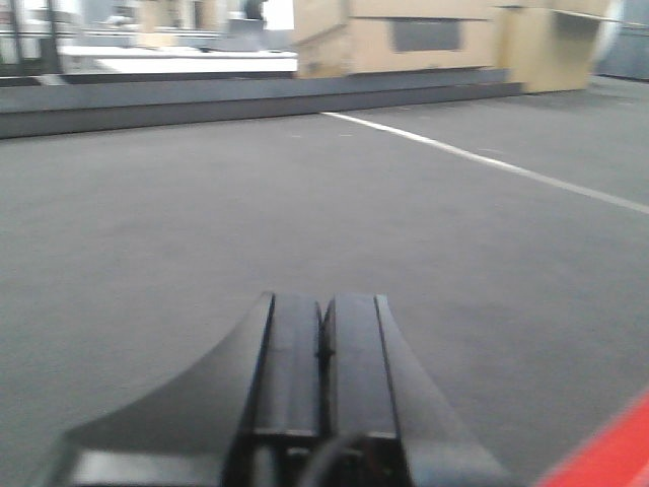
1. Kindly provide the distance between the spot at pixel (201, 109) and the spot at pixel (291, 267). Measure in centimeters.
~67.5 cm
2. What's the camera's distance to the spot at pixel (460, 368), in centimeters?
33.8 cm or so.
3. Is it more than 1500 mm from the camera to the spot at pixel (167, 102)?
No.
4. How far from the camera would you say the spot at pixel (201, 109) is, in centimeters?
That's 104.5 cm.
